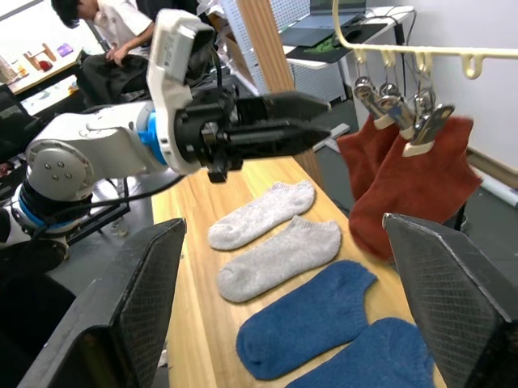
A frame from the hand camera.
**open gripper how much for the blue sock near (319, 317), in inches? Leave out the unit.**
3.0

**how long is the blue sock near (319, 317)
Give it in inches. Leave out the unit.**
6.7

**depth of the rust sock near (426, 186)
Give it in inches. Leave out the unit.**
12.2

**How far does the blue sock near (319, 317) sit from the rust sock near (426, 186), in inches? Leave out the unit.**
7.2

**Say the depth of the blue sock near (319, 317). Give it in inches. Leave out the unit.**
14.0

